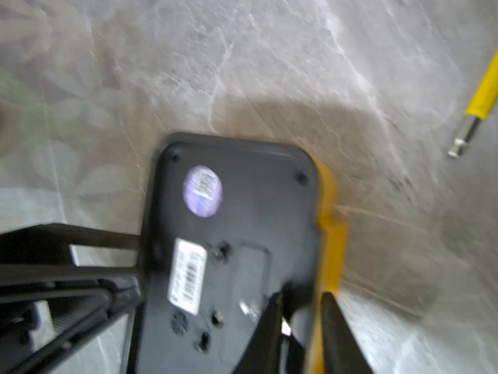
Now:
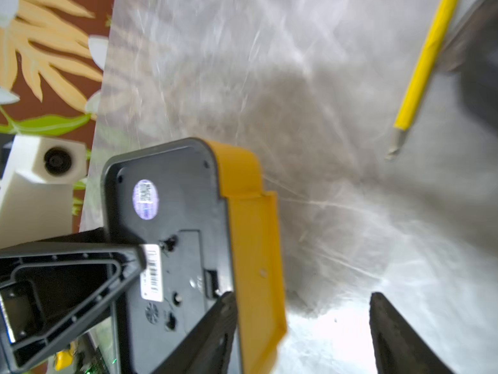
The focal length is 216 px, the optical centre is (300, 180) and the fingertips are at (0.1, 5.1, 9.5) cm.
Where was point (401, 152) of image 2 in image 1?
[469, 149]
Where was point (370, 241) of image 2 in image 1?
[412, 264]
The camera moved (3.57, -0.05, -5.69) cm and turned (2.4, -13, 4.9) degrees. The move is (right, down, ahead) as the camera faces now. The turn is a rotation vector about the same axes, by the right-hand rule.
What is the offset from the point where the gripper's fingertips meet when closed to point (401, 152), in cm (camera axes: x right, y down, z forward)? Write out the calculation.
Match in image 1: (469, 149)
Lens distortion: small
Without the rotation = (469, 149) rotated by (-2.4, 13, -4.9) degrees = (561, 132)
Shift in x = 561 - 401 = 160 px
Pixels from centre = 561 - 300 = 261 px
Depth = (focal length × move right - pixels from centre × move ahead) / shift = (216 × 3.57 - 261 × (-5.69)) / 160 = (771.12 - (-1485.09)) / 160 = 2256.21 / 160 = 14.1 cm
Right of the camera = (x - centre x) × depth / focal length = (401 - 300) × 14.1 / 216 = 6.6 cm
Down from the camera = (y - centre y) × depth / focal length = (152 - 180) × 14.1 / 216 = -1.8 cm
Offset = (right, down, depth) - fingertips = (6.6, -1.8, 14.1) - (0.1, 5.1, 9.5) = (6.5, -6.9, 4.6) cm
Is that point where the fingertips would close? no
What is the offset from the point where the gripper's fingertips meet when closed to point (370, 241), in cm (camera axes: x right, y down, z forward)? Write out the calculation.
Match in image 1: (412, 264)
Lens distortion: small
Without the rotation = (412, 264) rotated by (-2.4, 13, -4.9) degrees = (496, 276)
Shift in x = 496 - 370 = 126 px
Pixels from centre = 496 - 300 = 196 px
Depth = (focal length × move right - pixels from centre × move ahead) / shift = (216 × 3.57 - 196 × (-5.69)) / 126 = (771.12 - (-1115.24)) / 126 = 1886.36 / 126 = 15.0 cm
Right of the camera ≈ 4.8 cm
Down from the camera ≈ 3.9 cm
Offset = (right, down, depth) - fingertips = (4.8, 3.9, 15.0) - (0.1, 5.1, 9.5) = (4.7, -1.2, 5.5) cm
Is that point where the fingertips would close? no
